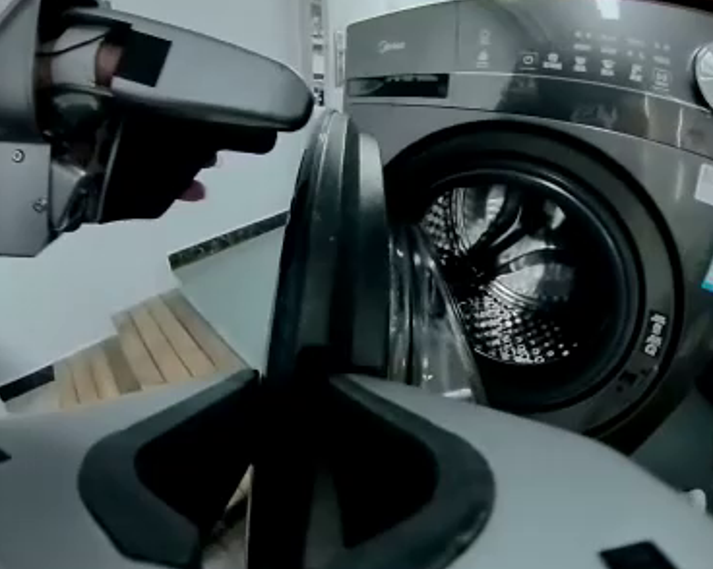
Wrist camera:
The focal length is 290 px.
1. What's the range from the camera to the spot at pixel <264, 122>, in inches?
Looks like 4.0 in.
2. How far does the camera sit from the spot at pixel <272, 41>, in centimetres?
About 112.1 cm from the camera.
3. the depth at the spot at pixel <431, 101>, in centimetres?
The depth is 32.8 cm.
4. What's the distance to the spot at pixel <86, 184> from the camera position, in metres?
The camera is 0.084 m from the spot at pixel <86, 184>.
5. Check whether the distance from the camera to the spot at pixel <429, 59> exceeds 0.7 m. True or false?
false
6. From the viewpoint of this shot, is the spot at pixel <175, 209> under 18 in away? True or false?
false
